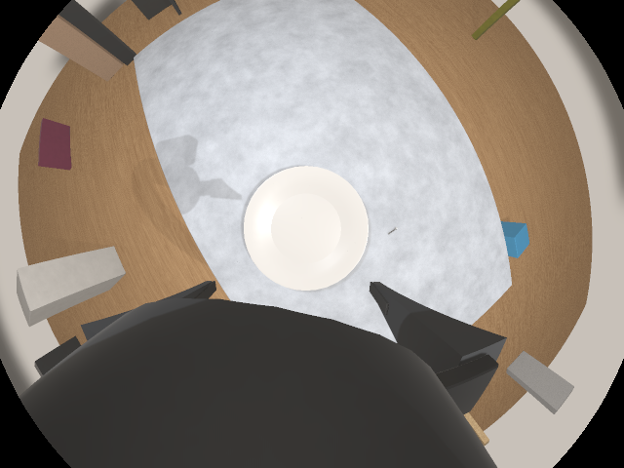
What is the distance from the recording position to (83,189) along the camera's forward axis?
1.00 meters

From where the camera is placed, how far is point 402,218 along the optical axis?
0.42 metres

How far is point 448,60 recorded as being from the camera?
98.1cm

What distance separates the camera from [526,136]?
1.05 meters

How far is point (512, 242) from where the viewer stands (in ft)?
2.87

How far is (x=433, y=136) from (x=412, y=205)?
181 mm

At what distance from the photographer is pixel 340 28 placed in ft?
1.19

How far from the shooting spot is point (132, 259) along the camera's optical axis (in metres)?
1.07

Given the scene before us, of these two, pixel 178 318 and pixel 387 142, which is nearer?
pixel 178 318

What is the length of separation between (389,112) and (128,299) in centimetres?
188.9

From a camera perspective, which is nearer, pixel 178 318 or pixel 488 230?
pixel 178 318

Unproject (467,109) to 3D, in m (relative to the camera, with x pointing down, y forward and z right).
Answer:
(-0.902, 1.026, 1.128)

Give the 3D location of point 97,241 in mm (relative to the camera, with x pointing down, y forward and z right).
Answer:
(59, 1047, -1741)

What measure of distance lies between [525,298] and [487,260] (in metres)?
1.84

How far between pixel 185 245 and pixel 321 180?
103.4 cm

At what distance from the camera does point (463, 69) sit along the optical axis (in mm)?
988

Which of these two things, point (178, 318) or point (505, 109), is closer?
point (178, 318)
